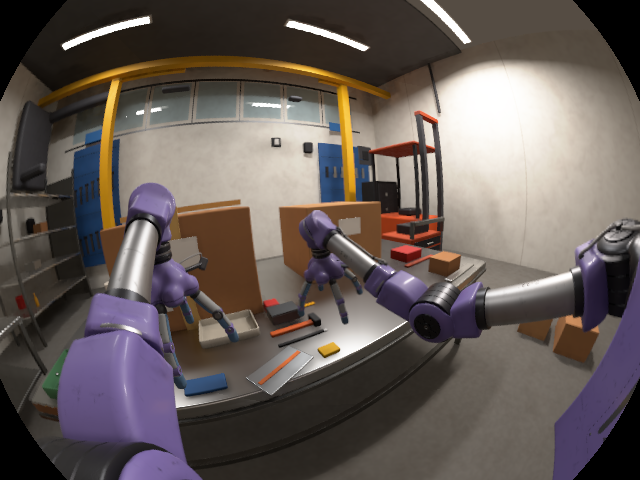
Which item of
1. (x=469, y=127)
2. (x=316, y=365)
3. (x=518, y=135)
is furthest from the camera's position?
(x=469, y=127)

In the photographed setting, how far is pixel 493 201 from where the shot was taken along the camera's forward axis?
3.435 meters

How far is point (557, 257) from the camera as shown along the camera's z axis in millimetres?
2193

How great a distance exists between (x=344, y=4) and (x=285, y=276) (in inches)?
180.95

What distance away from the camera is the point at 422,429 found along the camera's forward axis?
83.2 cm

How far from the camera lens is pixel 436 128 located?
10.826ft

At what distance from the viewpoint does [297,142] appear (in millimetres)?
4965

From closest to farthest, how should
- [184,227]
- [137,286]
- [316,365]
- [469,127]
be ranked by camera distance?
[137,286] → [316,365] → [184,227] → [469,127]

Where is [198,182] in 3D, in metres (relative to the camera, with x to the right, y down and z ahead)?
(-2.666, -1.262, 3.962)

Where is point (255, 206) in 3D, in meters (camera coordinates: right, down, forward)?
(-1.510, -0.784, 4.719)

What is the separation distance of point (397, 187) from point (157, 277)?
16.652 ft

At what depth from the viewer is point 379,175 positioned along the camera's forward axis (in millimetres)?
6406

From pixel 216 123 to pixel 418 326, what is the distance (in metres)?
5.206

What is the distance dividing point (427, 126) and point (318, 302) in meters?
5.544

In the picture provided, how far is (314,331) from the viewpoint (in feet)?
2.680

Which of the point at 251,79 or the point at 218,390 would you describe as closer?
the point at 218,390

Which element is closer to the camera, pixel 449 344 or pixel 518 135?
pixel 449 344

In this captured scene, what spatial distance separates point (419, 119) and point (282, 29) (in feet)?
11.017

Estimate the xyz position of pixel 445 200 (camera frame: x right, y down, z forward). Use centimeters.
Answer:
(314.3, -98.9, 455.4)

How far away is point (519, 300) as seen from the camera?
0.658ft

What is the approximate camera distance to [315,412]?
1107 mm

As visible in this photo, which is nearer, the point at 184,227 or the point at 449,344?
the point at 184,227

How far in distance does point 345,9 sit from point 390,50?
5.917 ft
